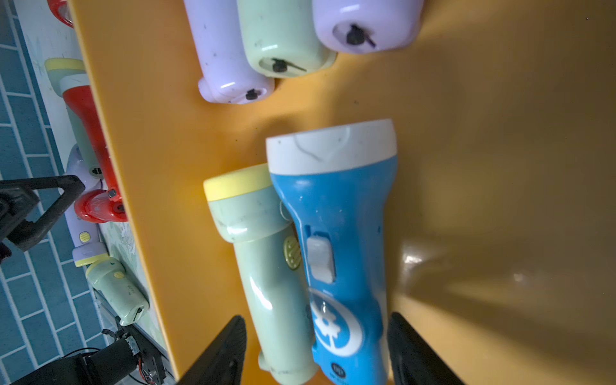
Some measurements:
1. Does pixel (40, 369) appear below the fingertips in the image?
yes
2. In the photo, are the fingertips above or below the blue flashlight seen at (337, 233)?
below
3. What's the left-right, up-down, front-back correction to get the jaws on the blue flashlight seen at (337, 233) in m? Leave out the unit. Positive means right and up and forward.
[+0.009, +0.043, +0.002]
